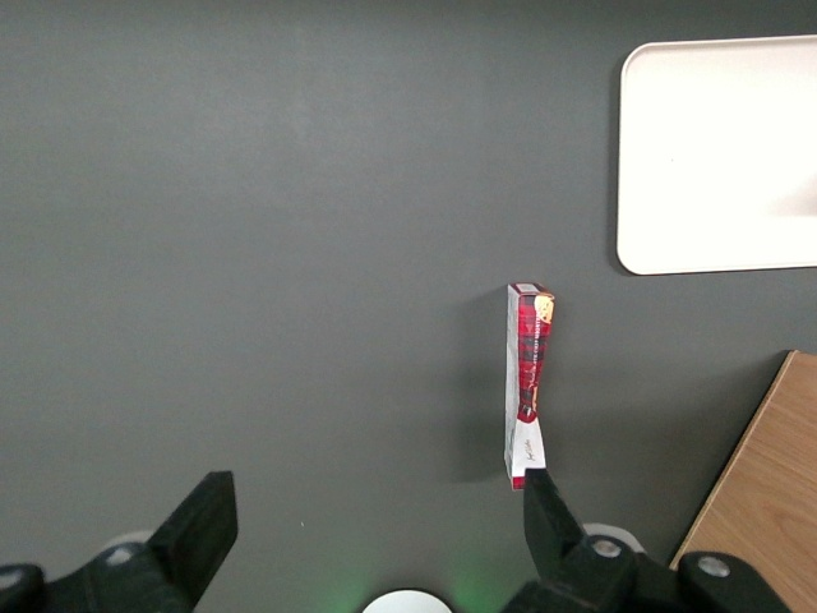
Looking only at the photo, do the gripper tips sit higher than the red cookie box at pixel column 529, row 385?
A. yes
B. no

B.

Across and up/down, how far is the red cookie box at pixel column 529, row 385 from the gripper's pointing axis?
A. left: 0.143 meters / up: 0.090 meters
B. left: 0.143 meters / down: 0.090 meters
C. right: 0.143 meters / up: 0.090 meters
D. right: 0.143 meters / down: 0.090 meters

D.

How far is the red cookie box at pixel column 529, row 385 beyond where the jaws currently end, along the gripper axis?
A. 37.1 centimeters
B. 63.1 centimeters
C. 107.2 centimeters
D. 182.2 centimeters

A.

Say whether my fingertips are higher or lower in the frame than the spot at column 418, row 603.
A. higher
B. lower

A.

